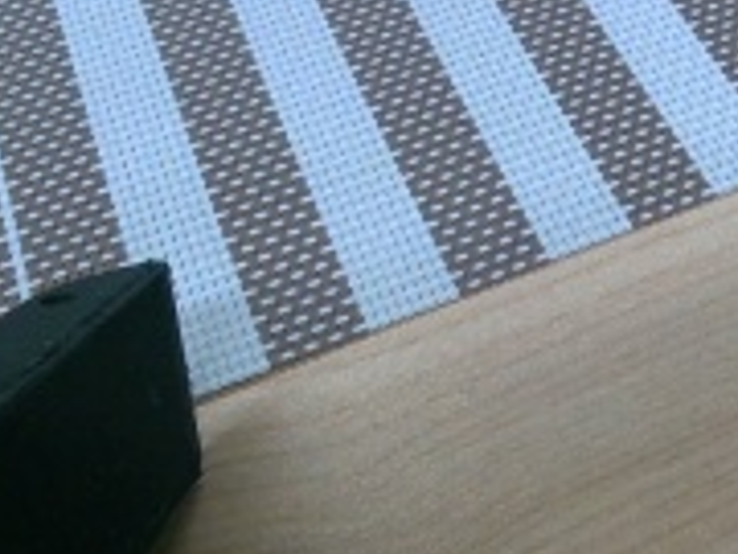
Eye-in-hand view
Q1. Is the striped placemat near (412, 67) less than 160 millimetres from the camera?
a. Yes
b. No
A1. a

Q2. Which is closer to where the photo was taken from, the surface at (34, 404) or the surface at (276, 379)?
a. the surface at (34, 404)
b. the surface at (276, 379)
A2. a

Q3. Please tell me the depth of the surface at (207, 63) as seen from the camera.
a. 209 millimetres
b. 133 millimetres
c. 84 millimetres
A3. b

